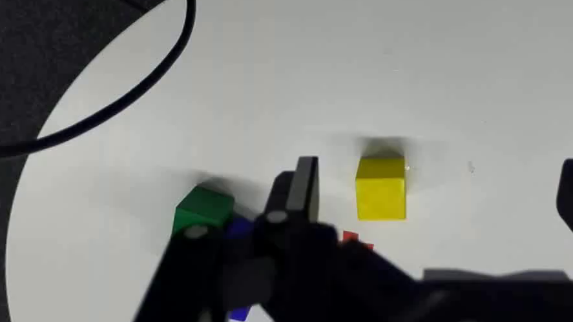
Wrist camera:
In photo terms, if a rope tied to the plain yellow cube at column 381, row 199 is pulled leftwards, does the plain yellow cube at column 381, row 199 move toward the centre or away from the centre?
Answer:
toward the centre
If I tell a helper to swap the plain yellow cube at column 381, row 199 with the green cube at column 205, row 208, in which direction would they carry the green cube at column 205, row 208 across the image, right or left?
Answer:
right
